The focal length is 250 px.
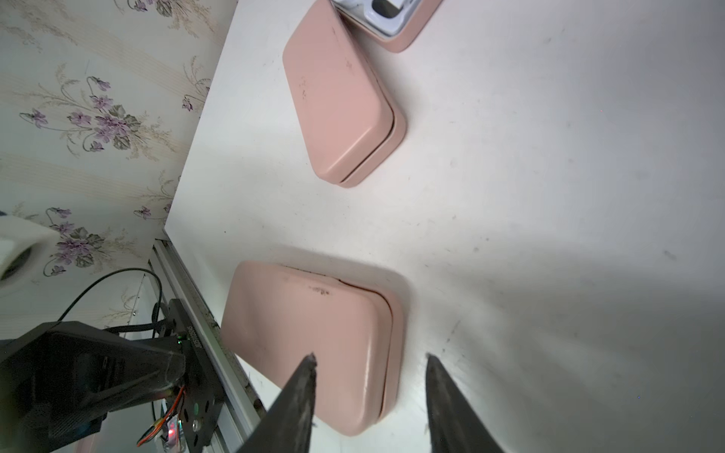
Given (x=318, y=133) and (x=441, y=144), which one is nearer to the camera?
(x=441, y=144)

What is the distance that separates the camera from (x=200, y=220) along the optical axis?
1.253 ft

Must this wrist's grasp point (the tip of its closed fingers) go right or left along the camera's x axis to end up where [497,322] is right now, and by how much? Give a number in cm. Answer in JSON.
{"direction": "right", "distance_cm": 6.4}

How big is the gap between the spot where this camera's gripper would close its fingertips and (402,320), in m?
0.058

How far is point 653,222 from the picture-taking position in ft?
0.316

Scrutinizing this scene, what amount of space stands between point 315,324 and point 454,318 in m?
0.082

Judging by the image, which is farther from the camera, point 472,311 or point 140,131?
point 140,131

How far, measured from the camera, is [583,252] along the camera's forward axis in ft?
0.349

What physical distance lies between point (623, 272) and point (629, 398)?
42 mm

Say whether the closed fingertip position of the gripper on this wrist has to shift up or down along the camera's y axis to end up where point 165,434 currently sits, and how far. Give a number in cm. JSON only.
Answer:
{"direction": "down", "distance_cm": 15.6}

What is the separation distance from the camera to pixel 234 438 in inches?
8.98

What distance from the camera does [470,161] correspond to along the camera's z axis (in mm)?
142

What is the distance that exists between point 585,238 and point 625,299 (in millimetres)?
25

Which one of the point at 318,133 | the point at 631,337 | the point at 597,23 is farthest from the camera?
the point at 318,133

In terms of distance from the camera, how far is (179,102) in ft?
1.635

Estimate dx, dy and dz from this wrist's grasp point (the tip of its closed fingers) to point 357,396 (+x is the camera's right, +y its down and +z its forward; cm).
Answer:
(-0.3, 3.1, 3.5)

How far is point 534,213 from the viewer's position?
0.120 meters

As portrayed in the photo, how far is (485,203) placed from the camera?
0.133m

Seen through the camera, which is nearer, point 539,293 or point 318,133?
point 539,293

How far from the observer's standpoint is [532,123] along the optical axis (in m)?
0.127

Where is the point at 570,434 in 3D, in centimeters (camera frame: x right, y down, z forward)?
(8.2, 7.7, 10.0)

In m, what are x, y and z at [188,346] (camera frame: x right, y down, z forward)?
(-0.205, 0.133, 0.299)

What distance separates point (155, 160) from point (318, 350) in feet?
1.779

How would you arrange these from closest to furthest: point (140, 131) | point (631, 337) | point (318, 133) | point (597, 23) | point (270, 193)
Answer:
point (631, 337) < point (597, 23) < point (318, 133) < point (270, 193) < point (140, 131)

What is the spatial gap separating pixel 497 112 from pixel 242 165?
11.34 inches

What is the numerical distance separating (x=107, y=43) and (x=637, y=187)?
2.203 ft

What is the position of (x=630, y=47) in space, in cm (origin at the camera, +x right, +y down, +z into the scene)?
(11.6, -7.2, 11.0)
